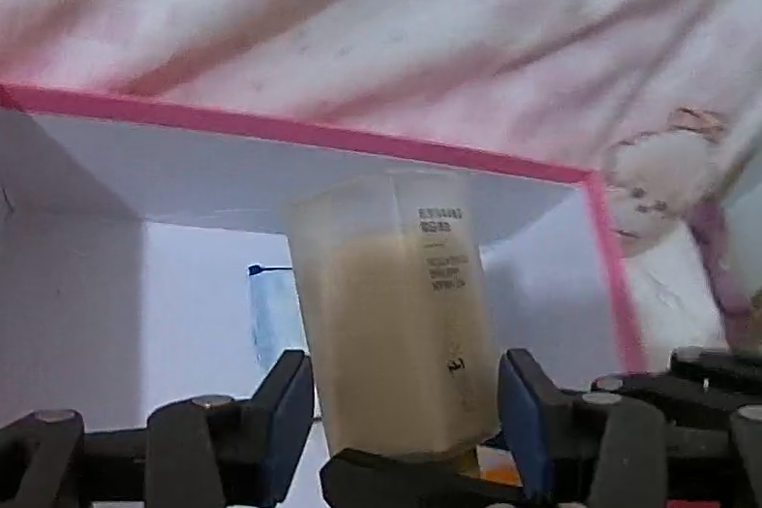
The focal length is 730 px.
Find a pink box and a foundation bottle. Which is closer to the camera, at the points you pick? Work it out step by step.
Pink box: pixel (617, 263), depth ≈ 34.0 cm
Foundation bottle: pixel (394, 321), depth ≈ 14.9 cm
Comparison: 14.9 < 34.0
Closer: foundation bottle
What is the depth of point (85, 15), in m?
0.25
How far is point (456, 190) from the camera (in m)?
0.17
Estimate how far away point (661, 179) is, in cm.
42.0
